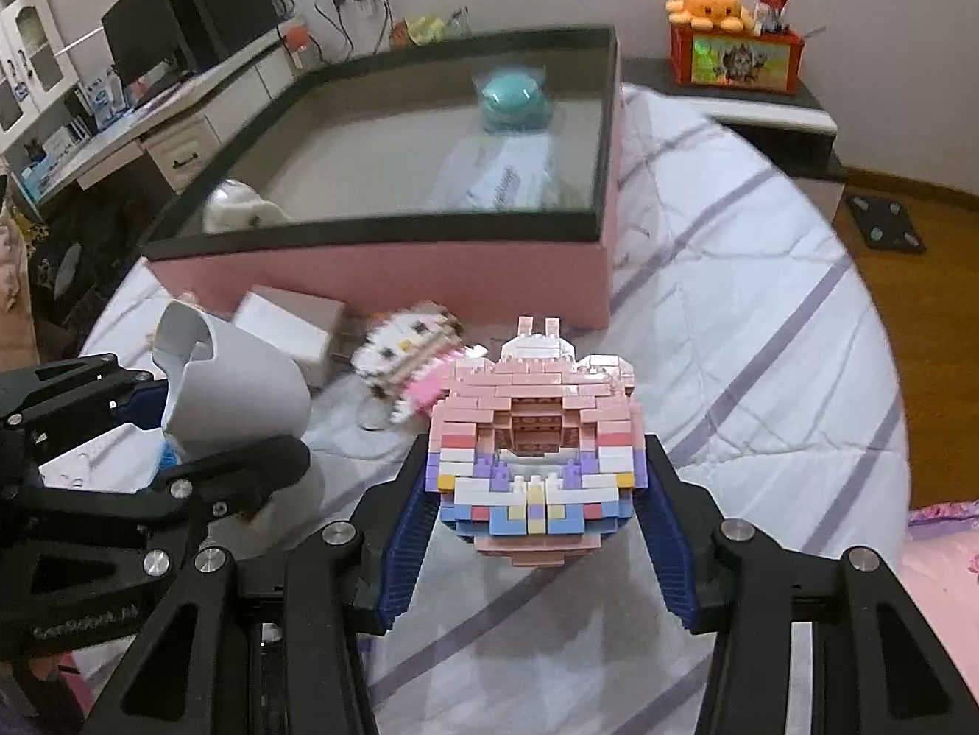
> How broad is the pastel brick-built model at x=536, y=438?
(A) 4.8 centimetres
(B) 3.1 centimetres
A
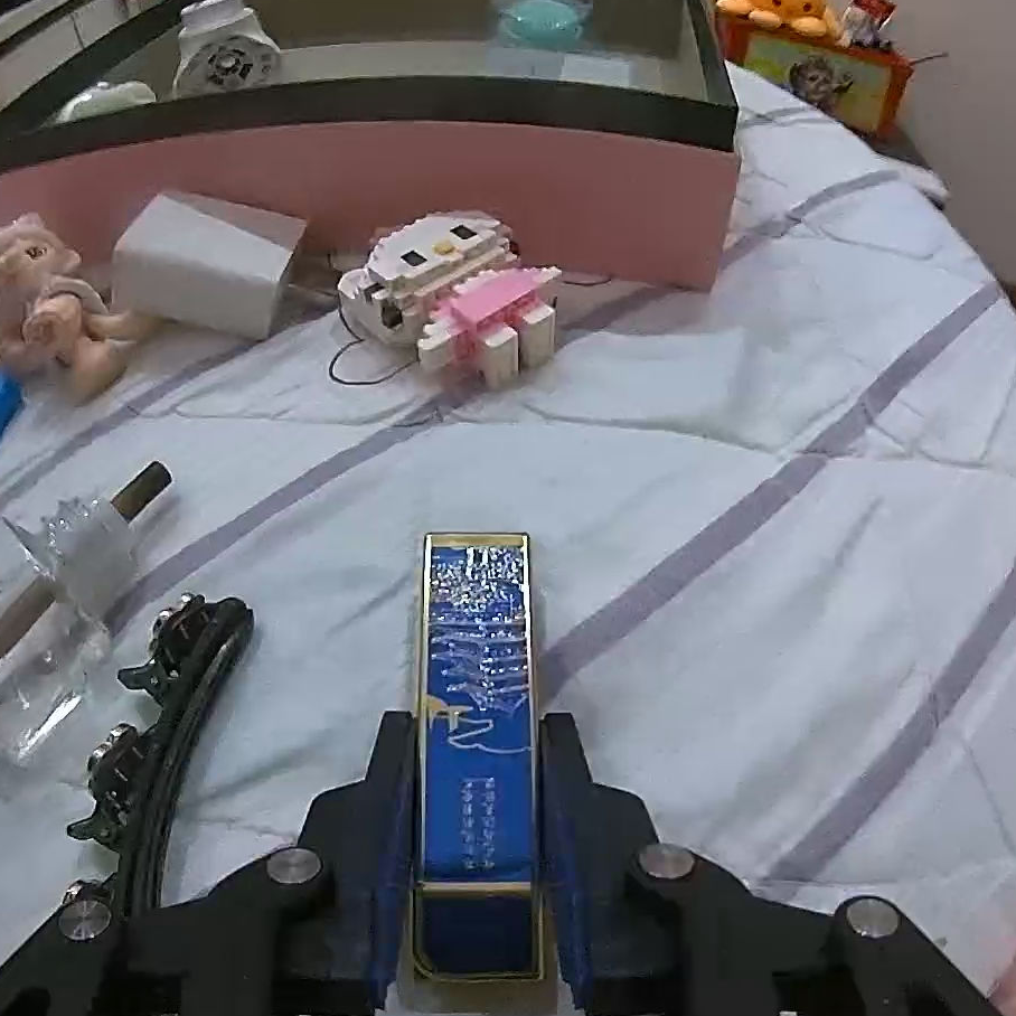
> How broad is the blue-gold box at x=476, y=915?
1.7 centimetres
